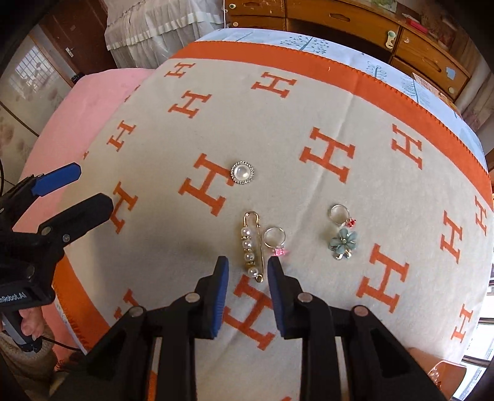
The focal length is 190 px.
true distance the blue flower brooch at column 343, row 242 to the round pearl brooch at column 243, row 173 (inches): 3.9
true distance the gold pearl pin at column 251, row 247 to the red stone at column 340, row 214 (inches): 2.9
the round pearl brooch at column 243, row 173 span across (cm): 2.1
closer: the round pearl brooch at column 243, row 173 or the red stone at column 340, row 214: red stone
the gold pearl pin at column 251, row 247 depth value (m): 0.139
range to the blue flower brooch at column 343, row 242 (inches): 5.0
